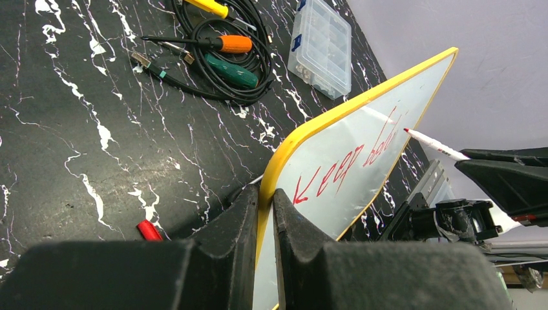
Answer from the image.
Name the side of the red cap at (145,226) where the white marker at (455,155) isn't, right or left.
left
The red cap at (145,226) is not as close as the white marker at (455,155) to which side edge of the photo, left or right?
right
